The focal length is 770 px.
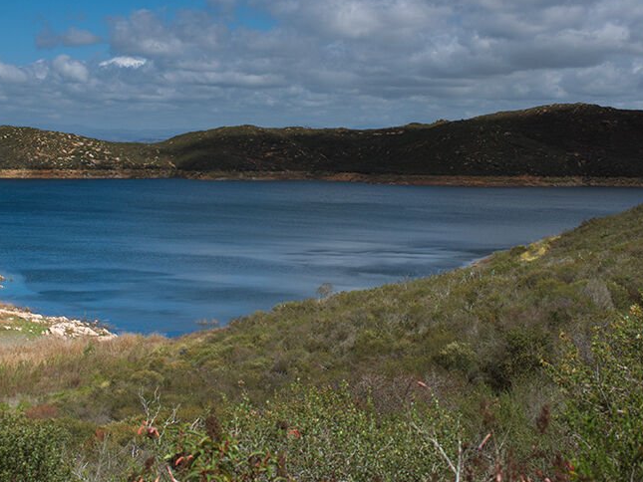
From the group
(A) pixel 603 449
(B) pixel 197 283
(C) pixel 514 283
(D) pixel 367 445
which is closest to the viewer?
(A) pixel 603 449

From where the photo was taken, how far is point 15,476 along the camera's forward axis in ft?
20.4

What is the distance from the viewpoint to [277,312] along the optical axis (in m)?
26.7

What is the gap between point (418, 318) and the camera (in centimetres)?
1894

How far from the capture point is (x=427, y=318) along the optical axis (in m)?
18.6

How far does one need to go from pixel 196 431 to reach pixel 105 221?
72.0 m

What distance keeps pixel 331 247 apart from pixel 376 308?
3660 centimetres

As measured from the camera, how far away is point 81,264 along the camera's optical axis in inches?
1896

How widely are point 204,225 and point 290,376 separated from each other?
56.9 metres

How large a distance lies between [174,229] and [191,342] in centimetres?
4666

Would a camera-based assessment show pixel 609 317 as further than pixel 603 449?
Yes

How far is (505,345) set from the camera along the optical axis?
47.8 ft

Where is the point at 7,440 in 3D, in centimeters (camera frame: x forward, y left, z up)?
(646, 271, -173)

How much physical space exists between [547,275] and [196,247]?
39.7m

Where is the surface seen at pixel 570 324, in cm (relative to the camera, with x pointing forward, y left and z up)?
(1506, -451, -151)

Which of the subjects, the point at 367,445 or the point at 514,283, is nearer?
the point at 367,445

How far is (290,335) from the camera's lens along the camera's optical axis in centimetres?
2025

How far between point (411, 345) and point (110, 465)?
371 inches

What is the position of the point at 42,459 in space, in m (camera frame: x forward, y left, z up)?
(6.44, 2.38, -1.88)

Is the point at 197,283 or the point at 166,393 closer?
the point at 166,393

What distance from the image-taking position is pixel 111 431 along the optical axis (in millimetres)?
11377

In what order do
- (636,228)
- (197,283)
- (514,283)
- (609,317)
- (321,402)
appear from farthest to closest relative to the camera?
(197,283) → (636,228) → (514,283) → (609,317) → (321,402)

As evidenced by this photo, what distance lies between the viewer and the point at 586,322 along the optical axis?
14.6m
